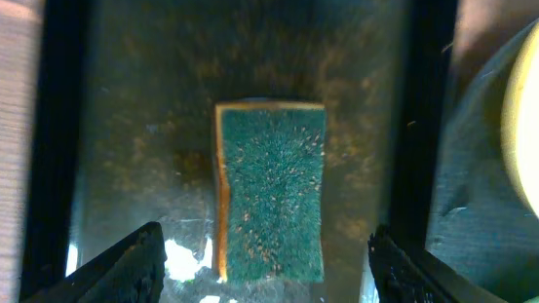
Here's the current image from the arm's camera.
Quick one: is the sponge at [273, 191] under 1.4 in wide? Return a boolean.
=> false
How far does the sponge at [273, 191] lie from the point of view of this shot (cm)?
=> It's 15.1 cm away.
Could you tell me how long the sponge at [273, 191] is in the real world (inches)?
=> It measures roughly 3.4 in.
